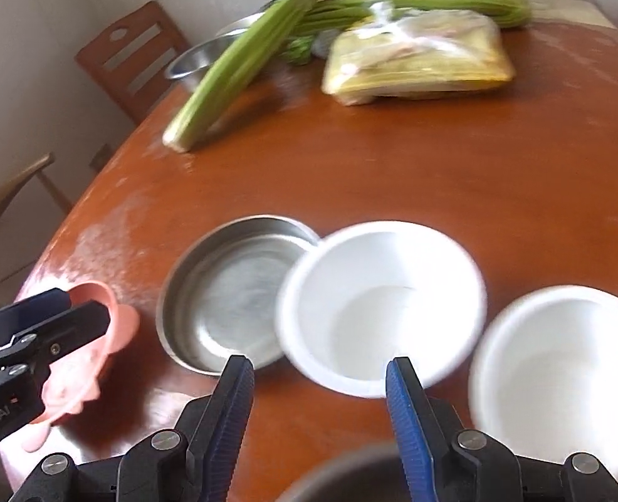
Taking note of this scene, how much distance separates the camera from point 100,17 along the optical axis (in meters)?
1.11

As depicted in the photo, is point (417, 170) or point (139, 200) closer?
point (417, 170)

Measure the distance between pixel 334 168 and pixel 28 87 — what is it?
115.2 centimetres

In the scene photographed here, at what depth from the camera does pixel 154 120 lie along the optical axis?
1.947 feet

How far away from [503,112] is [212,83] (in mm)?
341

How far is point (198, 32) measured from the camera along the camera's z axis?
1.18 metres

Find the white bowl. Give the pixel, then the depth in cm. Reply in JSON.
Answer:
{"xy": [381, 303], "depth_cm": 24.9}

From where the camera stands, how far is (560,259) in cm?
23.5

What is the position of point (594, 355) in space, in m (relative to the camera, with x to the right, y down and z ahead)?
(0.165, 0.059, 0.174)

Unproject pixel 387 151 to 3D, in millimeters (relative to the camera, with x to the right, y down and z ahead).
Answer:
(74, -96, 359)

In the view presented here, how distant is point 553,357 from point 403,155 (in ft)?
0.75

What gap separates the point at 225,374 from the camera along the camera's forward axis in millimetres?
106

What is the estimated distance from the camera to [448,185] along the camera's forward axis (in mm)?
309

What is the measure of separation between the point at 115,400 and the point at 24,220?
974 mm

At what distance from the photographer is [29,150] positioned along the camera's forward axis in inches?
37.49

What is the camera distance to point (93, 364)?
0.942 ft

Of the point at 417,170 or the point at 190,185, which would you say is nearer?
the point at 417,170

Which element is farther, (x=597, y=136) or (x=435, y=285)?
(x=597, y=136)
